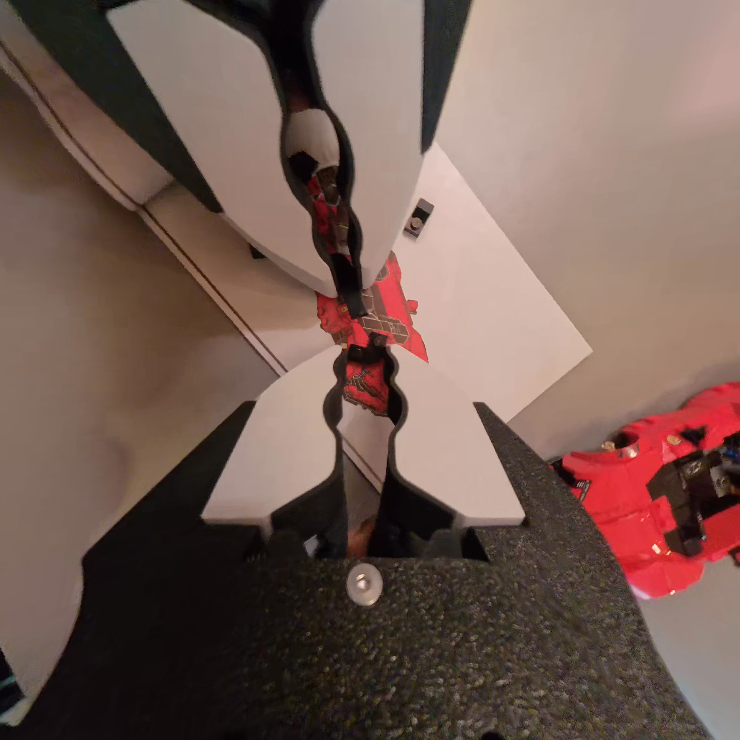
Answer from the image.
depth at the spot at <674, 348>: 16.1 cm
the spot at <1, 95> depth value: 13.0 cm
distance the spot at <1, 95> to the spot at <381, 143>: 17.0 cm
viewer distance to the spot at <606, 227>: 15.4 cm
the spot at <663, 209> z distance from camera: 15.6 cm
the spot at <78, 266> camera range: 13.6 cm
